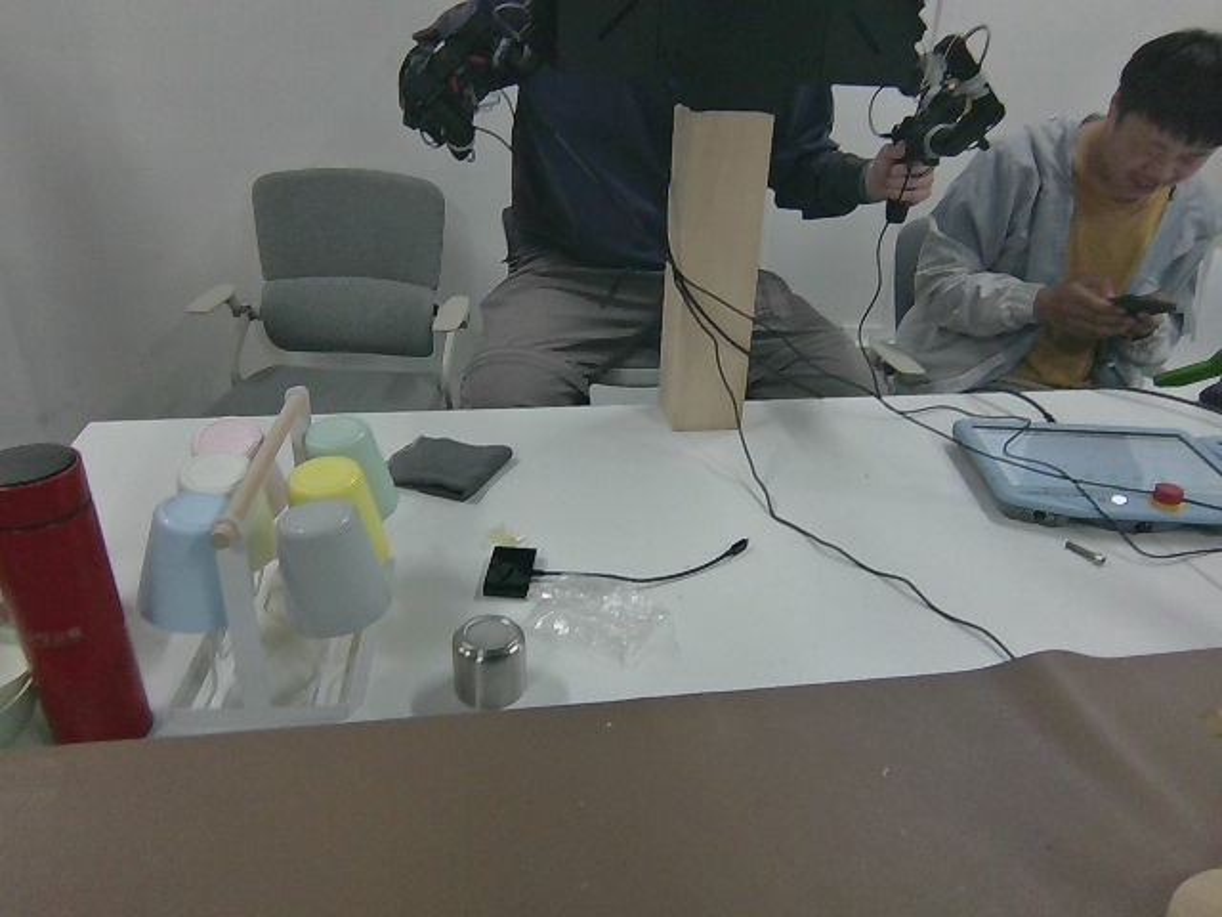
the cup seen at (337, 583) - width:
65mm
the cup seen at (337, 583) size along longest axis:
99mm
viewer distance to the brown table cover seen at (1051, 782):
509mm
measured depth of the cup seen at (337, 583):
629mm
